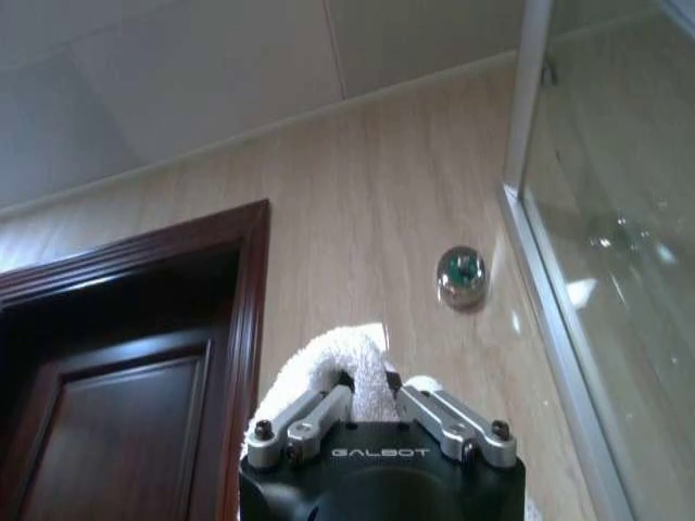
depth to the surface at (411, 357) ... 18.5 inches
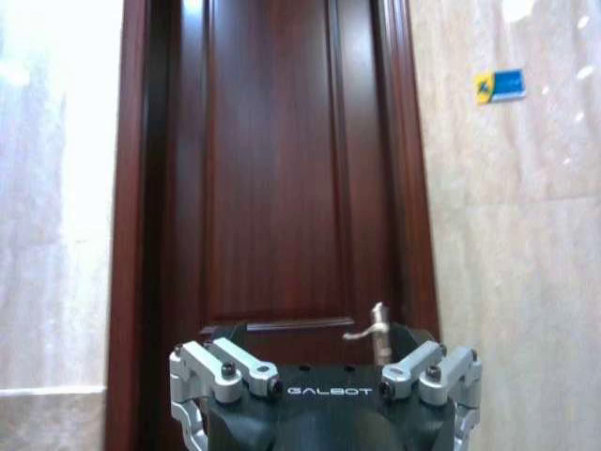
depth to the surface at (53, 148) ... 35.2 inches
